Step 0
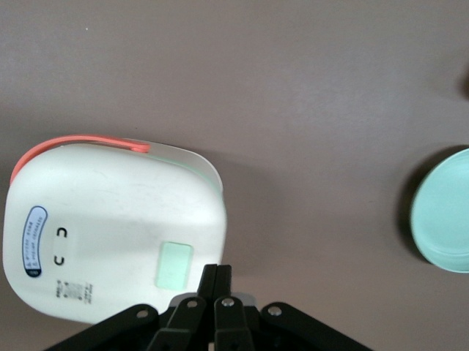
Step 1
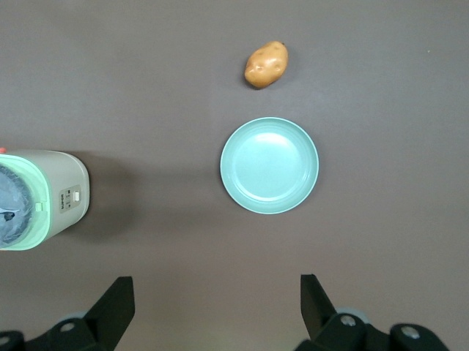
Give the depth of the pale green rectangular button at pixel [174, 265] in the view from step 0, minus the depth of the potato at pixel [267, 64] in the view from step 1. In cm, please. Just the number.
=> -28.0
